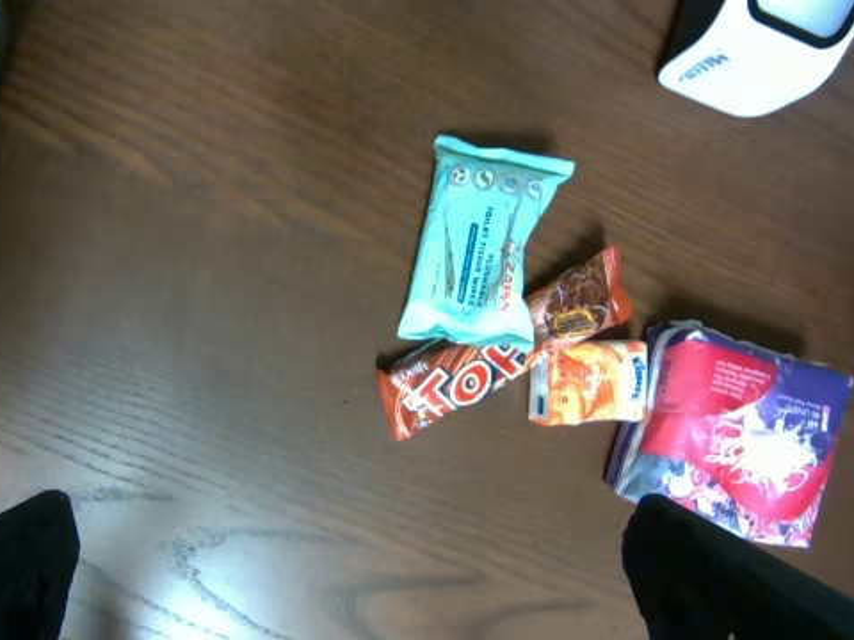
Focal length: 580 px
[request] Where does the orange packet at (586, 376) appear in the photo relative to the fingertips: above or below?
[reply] In the photo, the orange packet at (586, 376) is above the fingertips.
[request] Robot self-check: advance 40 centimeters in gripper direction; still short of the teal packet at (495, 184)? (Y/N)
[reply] N
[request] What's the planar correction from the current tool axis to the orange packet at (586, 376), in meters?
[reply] Go 0.154 meters to the right and 0.123 meters down.
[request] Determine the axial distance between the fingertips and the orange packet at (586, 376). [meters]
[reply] That'd be 0.248 meters.
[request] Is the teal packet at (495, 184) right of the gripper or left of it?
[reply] Right.
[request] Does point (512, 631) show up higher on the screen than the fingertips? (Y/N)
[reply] N.
